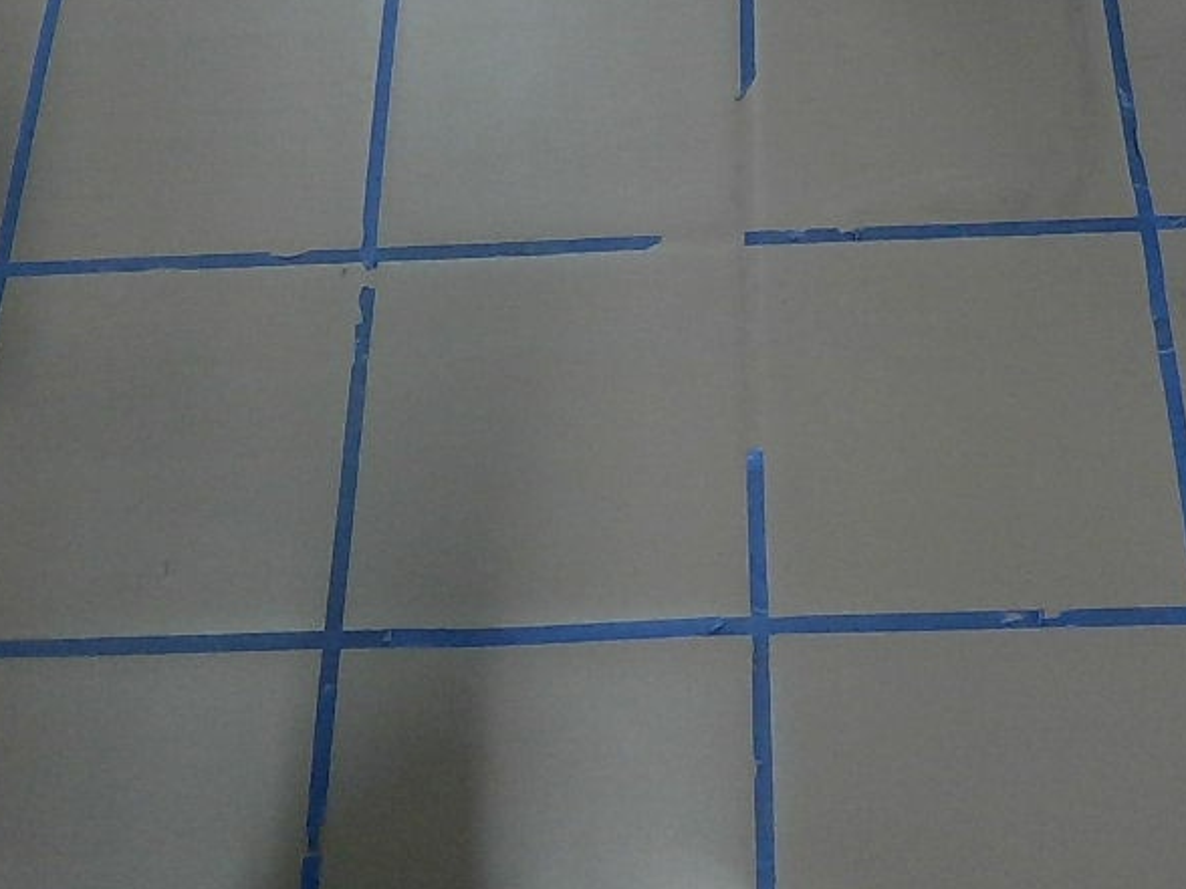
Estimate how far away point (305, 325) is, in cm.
87.7
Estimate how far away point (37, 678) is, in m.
0.80
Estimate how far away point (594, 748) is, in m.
0.77
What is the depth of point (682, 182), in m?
0.90
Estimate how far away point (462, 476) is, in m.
0.83
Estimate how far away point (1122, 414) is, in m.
0.83
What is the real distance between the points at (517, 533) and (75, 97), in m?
0.44
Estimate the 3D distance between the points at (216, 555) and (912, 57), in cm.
53.5
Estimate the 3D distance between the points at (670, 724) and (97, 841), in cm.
31.2
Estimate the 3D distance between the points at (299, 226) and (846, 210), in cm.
35.1
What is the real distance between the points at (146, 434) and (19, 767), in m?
0.20
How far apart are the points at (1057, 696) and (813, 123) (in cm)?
37.8
